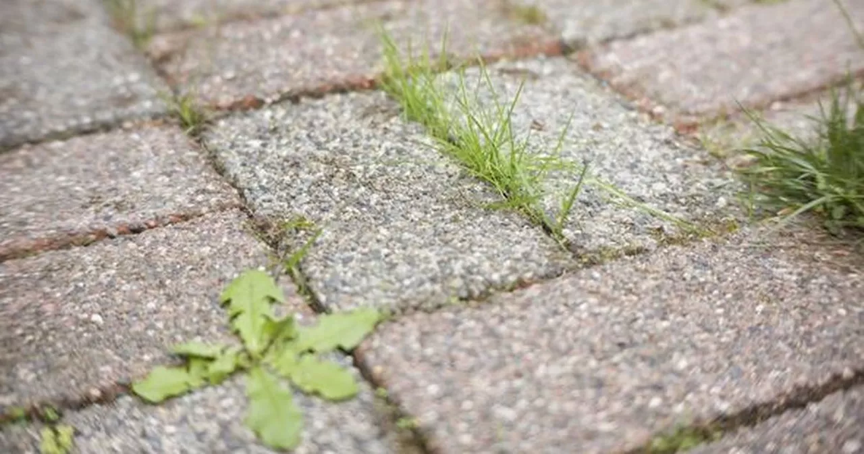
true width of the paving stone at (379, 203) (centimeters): 8.6
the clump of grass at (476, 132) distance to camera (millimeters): 704
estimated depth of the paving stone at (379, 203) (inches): 26.2
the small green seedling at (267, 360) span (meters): 0.098
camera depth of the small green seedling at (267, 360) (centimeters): 58.6
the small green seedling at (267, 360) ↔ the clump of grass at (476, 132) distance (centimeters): 17.2
